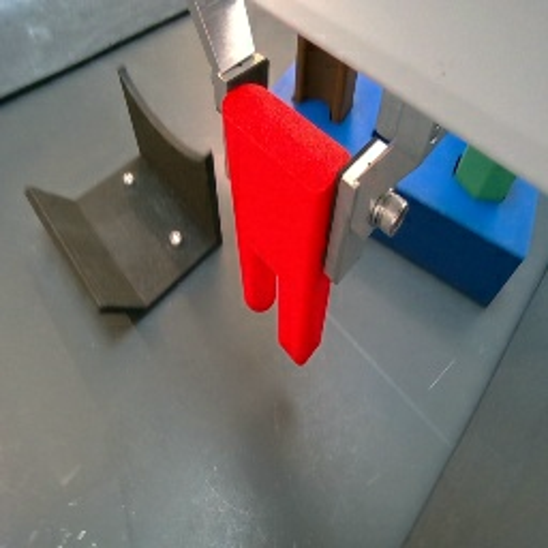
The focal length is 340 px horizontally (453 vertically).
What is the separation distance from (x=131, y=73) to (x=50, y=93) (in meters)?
0.093

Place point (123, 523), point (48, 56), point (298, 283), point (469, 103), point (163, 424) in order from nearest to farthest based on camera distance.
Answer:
1. point (469, 103)
2. point (298, 283)
3. point (123, 523)
4. point (163, 424)
5. point (48, 56)

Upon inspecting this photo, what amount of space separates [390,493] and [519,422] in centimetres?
8.4

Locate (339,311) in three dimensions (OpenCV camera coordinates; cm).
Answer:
(5.7, 2.1, 26.5)

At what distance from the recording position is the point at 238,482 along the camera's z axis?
8.25 inches

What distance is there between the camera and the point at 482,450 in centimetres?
20.2

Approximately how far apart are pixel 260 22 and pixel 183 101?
0.562 feet

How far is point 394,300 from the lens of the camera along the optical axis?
0.889 feet

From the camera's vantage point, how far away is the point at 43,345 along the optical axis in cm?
24.8

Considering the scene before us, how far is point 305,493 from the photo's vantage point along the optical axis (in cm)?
20.7

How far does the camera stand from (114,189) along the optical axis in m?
0.311

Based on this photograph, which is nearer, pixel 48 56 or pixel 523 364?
pixel 523 364

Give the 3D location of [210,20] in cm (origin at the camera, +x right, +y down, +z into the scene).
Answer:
(-2.1, -7.1, 12.3)

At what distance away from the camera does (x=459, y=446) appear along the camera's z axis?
21.3 centimetres

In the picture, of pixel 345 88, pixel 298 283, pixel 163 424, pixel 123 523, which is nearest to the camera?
pixel 298 283

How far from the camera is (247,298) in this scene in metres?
0.198

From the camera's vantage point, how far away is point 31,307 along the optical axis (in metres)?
0.262

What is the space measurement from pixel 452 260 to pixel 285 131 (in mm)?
202

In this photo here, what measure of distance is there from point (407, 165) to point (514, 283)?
0.250 m

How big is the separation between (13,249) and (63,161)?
0.087 m

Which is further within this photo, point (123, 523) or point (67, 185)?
point (67, 185)

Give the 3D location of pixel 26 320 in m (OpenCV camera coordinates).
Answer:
(-0.187, 0.026, 0.257)

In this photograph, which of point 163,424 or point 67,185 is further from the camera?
point 67,185
